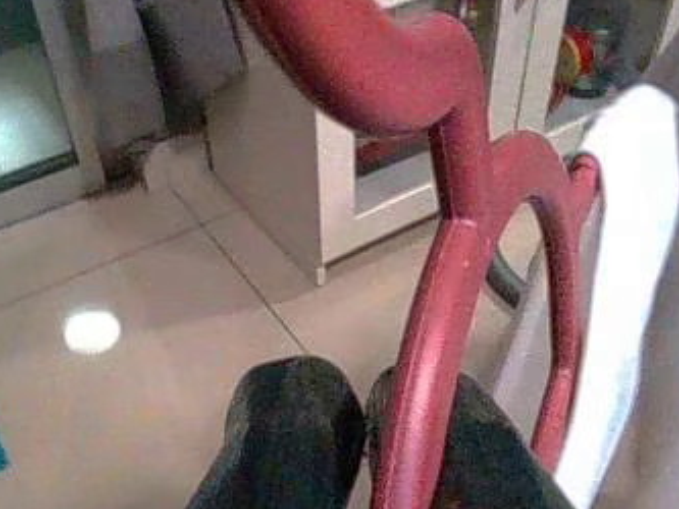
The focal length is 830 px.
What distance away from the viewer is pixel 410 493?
0.068 metres

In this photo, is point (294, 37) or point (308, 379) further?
point (308, 379)

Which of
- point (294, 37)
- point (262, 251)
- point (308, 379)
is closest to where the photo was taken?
point (294, 37)

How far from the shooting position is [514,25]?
1.117 meters

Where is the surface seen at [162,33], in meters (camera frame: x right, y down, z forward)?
(-0.243, -0.300, 1.140)

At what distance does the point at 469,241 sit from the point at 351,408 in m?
0.020

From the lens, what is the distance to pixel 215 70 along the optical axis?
1.150 metres

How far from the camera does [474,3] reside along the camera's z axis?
1.113 m

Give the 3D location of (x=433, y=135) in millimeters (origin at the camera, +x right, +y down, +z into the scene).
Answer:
(8, -10, 73)

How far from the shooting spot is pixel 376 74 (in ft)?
0.203

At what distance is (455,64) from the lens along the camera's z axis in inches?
2.75

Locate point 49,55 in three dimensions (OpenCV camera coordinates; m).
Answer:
(-0.431, -0.294, 1.229)

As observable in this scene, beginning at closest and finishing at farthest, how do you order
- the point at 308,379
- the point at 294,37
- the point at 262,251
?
the point at 294,37, the point at 308,379, the point at 262,251

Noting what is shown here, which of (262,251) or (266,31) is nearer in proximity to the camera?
(266,31)

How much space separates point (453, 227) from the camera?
3.05 inches

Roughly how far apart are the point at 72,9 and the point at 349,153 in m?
0.462

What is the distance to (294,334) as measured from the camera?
118.1 cm

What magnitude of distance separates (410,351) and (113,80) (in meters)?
1.159

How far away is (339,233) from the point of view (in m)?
1.199

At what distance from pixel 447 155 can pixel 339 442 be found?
2.7cm

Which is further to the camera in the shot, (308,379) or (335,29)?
(308,379)
